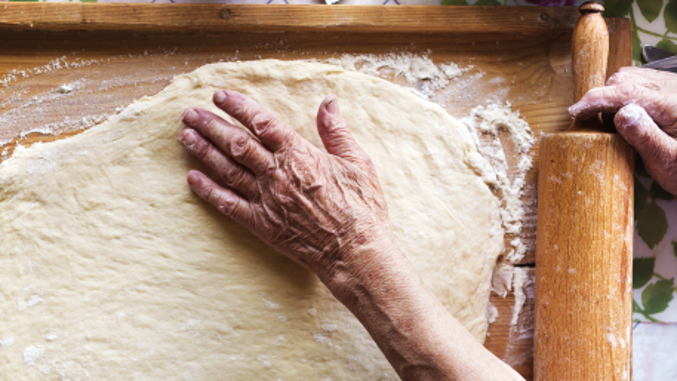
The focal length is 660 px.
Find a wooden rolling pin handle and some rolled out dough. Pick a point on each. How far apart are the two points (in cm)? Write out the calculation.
Wooden rolling pin handle: at (590, 49), depth ~ 45.9 cm
Rolled out dough: at (199, 301), depth ~ 46.1 cm
Offset across the image ~ 32.5 cm
Depth offset = 46.1 - 45.9 = 0.2 cm
Total distance = sqrt(offset across the image**2 + depth offset**2) = sqrt(32.5**2 + 0.2**2) = 32.5 cm
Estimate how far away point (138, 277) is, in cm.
46.2
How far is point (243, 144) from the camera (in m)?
0.430
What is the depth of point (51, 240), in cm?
46.6
